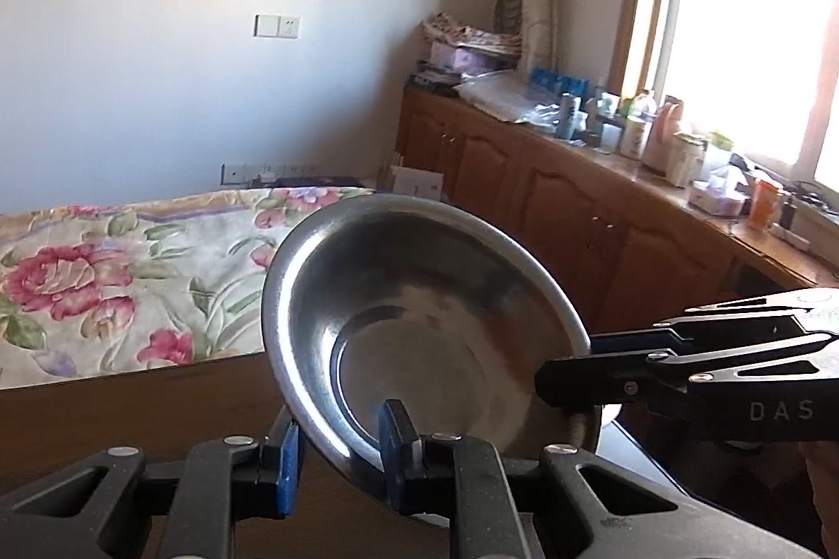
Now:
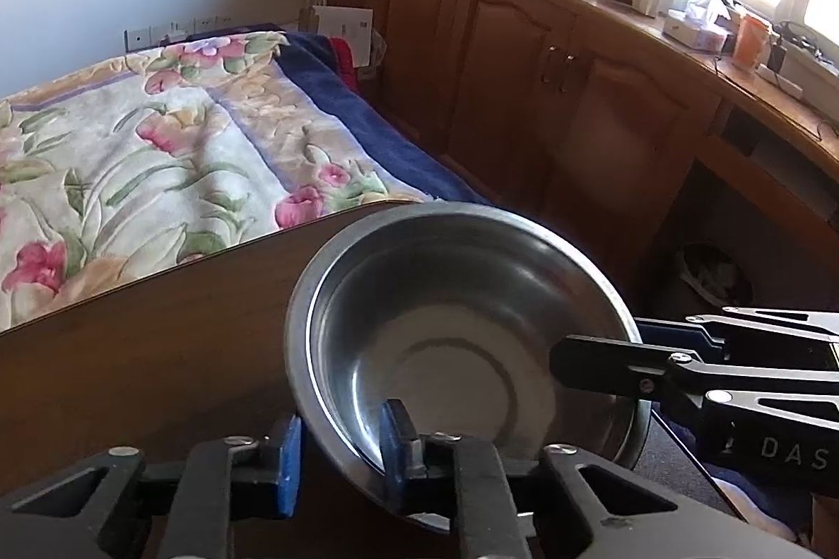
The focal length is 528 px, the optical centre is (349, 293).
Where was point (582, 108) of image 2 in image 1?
[617, 271]
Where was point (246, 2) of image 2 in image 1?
[332, 154]
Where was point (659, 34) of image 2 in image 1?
[684, 203]
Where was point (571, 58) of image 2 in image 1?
[611, 226]
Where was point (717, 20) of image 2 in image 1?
[737, 186]
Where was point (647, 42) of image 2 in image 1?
[673, 210]
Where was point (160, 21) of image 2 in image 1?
[255, 161]
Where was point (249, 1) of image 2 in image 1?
[334, 153]
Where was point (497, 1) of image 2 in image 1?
[552, 174]
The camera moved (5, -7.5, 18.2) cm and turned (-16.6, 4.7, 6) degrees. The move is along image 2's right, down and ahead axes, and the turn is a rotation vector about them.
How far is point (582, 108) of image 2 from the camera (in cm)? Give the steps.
Same point in image 1: (617, 271)
Lens distortion: too large to triangulate
Estimated depth ≈ 108.5 cm
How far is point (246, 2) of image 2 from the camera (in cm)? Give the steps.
Same point in image 1: (332, 154)
Lens distortion: too large to triangulate
Estimated depth ≈ 173.0 cm
